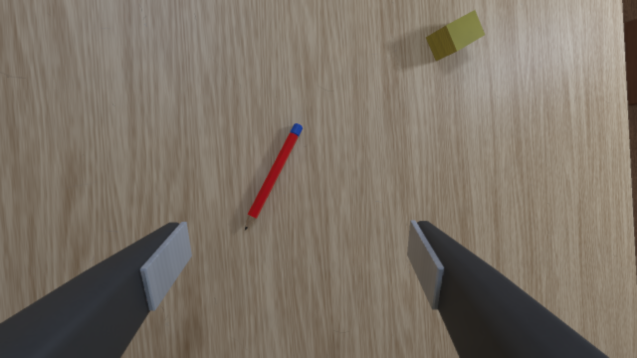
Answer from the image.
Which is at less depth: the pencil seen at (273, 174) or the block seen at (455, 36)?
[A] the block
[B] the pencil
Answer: [B]
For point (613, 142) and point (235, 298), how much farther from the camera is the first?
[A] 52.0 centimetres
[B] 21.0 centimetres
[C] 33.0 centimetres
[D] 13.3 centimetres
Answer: [B]
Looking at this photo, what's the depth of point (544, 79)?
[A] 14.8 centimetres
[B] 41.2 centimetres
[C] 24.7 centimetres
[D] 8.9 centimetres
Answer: [B]
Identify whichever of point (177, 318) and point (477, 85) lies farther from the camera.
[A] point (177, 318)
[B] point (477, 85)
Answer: [B]
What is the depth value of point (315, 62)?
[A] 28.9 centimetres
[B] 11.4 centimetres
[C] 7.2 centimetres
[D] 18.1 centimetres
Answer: [A]
